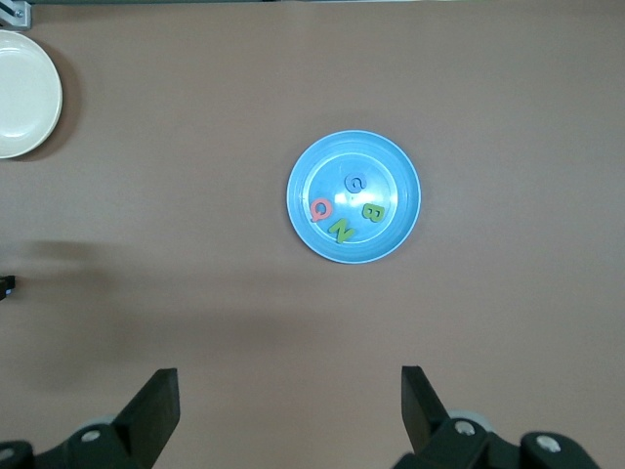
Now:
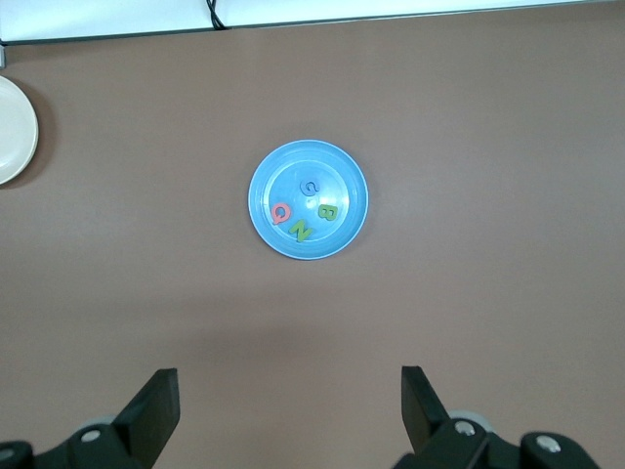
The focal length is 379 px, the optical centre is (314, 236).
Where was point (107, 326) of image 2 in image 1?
[122, 319]
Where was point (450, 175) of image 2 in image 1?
[512, 181]
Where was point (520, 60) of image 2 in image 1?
[604, 56]
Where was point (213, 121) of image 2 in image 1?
[253, 103]
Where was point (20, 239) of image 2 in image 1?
[36, 217]
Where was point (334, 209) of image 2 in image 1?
[380, 210]
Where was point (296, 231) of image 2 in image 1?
[336, 230]
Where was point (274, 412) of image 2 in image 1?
[297, 427]
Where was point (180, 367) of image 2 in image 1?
[197, 369]
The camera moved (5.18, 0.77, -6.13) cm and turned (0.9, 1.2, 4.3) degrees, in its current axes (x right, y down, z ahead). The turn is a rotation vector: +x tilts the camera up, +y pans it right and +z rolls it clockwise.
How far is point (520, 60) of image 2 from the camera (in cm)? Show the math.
Match in image 1: (604, 56)
Lens distortion: small
With the camera's turn undone = (604, 56) rotated by (-0.9, -1.2, -4.3) degrees = (576, 45)
Parallax in x = 576 - 520 = 56 px
Pixels from centre = 576 - 314 = 262 px
Depth = (focal length * move right - pixels from centre * move ahead) / parallax = (379 * 5.18 - 262 * (-6.13)) / 56 = (1963.22 - (-1606.06)) / 56 = 3569.28 / 56 = 63.7 cm
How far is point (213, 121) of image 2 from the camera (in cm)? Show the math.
Match in image 1: (253, 103)
Lens distortion: small
With the camera's turn undone = (253, 103) rotated by (-0.9, -1.2, -4.3) degrees = (236, 114)
Parallax in x = 236 - 213 = 23 px
Pixels from centre = 236 - 314 = -78 px
Depth = (focal length * move right - pixels from centre * move ahead) / parallax = (379 * 5.18 - (-78) * (-6.13)) / 23 = (1963.22 - 478.14) / 23 = 1485.08 / 23 = 64.6 cm
